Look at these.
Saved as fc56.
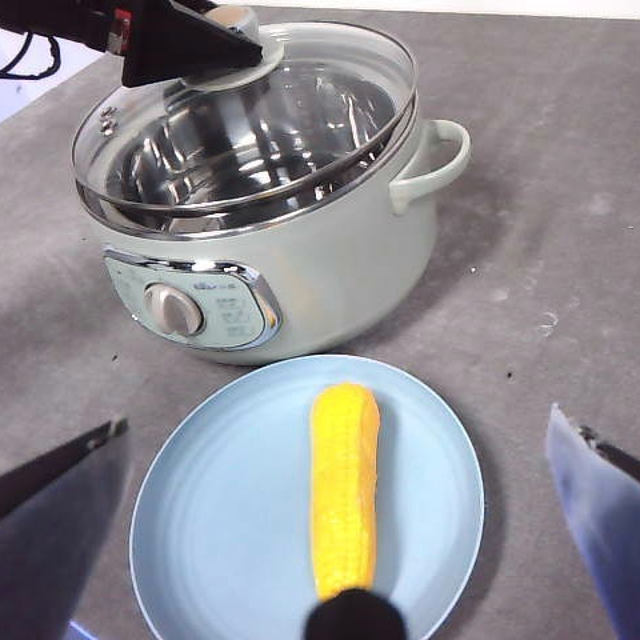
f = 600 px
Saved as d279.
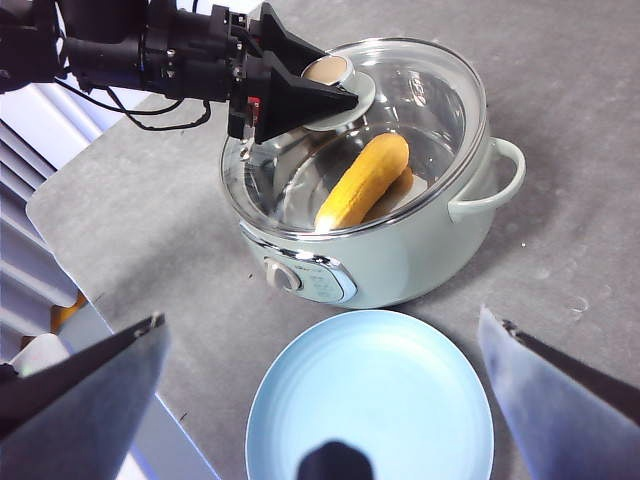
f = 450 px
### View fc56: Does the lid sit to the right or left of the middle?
Left.

